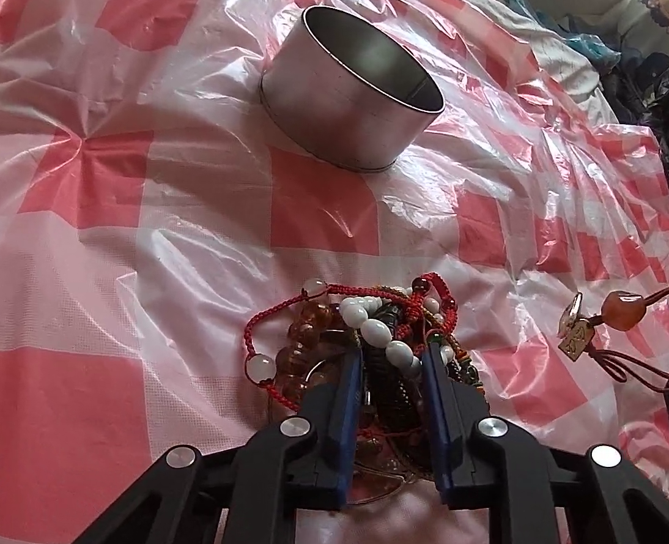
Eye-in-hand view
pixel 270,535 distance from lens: 5 centimeters
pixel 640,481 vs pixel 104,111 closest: Pixel 640,481
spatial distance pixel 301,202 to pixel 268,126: 5 centimeters
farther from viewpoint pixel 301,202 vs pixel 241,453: Pixel 301,202
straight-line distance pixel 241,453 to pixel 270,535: 2 centimeters
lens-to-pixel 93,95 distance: 14 centimeters
